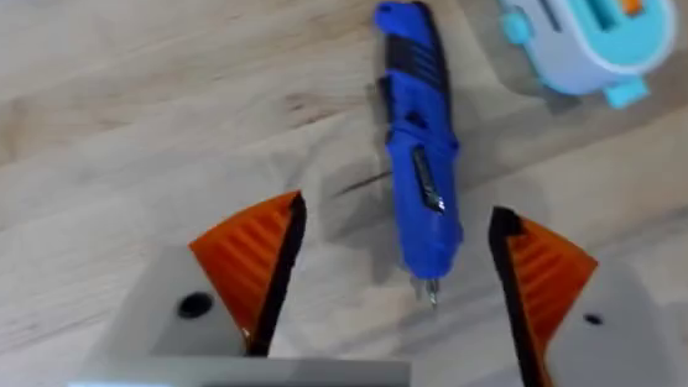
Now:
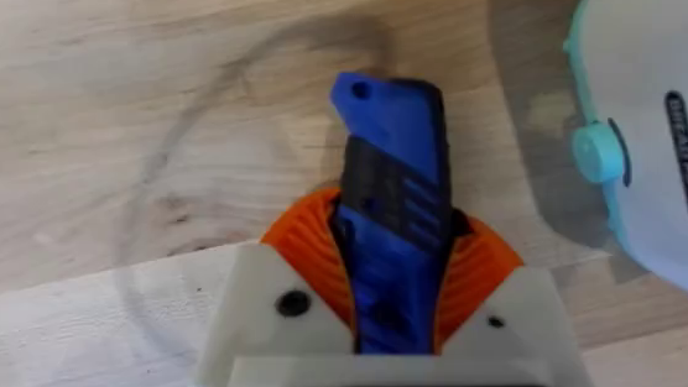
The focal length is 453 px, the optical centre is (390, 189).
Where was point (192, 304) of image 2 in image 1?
[308, 156]
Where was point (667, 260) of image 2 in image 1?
[559, 68]
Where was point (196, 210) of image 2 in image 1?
[306, 100]
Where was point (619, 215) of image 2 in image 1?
[538, 63]
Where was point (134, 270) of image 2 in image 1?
[275, 139]
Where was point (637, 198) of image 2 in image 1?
[540, 42]
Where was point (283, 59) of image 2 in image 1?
[345, 13]
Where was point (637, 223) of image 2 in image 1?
[544, 58]
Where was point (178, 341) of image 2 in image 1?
[303, 179]
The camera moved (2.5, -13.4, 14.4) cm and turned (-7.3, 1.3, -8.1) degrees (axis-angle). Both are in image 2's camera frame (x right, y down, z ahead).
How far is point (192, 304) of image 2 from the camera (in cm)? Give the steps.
In image 1: (308, 156)
Lens distortion: small
With the camera's turn undone = (308, 156) rotated by (7.3, -1.3, 8.1) degrees = (305, 85)
Shift in y = 85 - 304 = -219 px
Pixels from centre = 85 - 189 = -104 px
Depth = (focal length * move down - pixels from centre * move ahead) / shift = (453 * (-13.4) - (-104) * 14.4) / (-219) = (-6070.2 - (-1497.6)) / (-219) = -4572.6 / (-219) = 20.9 cm
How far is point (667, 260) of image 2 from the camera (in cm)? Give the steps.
In image 1: (559, 68)
Lens distortion: small
With the camera's turn undone = (559, 68) rotated by (7.3, -1.3, 8.1) degrees = (574, 31)
Shift in y = 31 - 260 = -229 px
Pixels from centre = 31 - 189 = -158 px
Depth = (focal length * move down - pixels from centre * move ahead) / shift = (453 * (-13.4) - (-158) * 14.4) / (-229) = (-6070.2 - (-2275.2)) / (-229) = -3795 / (-229) = 16.6 cm
